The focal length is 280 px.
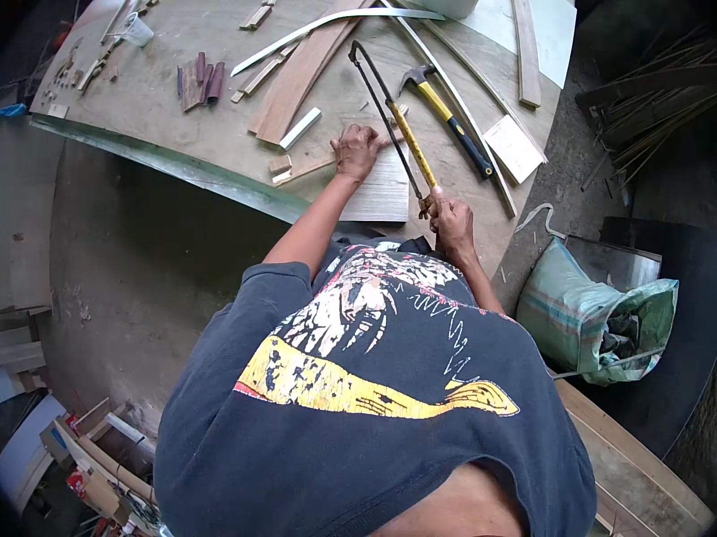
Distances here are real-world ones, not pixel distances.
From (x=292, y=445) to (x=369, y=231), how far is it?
0.45 m

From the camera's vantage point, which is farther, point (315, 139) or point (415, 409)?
point (315, 139)

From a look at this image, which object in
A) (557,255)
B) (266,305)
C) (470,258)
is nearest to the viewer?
(266,305)

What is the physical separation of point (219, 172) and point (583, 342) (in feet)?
4.17

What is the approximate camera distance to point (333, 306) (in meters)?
0.20

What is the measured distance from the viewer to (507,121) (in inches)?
18.39

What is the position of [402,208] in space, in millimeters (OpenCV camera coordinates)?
(81, -111, 500)

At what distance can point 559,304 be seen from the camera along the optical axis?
92.7 centimetres

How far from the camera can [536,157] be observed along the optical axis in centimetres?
47.9

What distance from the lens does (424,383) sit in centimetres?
16.9

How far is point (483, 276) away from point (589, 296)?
94.3 cm

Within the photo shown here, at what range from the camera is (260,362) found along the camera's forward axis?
0.16 meters

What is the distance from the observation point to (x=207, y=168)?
1.752ft

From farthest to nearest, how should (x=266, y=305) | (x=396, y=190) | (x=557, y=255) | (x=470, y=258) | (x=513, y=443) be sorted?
(x=557, y=255) > (x=396, y=190) > (x=470, y=258) > (x=266, y=305) > (x=513, y=443)

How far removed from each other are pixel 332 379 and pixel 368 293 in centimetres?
7.0

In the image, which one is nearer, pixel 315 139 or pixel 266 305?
pixel 266 305

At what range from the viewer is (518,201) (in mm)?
508

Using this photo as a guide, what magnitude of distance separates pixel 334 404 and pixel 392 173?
439mm

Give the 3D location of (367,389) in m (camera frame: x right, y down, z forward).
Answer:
(0.005, 0.074, 0.157)

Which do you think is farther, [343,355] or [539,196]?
[539,196]

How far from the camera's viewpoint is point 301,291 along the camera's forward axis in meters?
0.27

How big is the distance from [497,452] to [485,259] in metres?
0.45

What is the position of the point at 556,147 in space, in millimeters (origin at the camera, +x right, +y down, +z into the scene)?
(1178, -746, 1214)
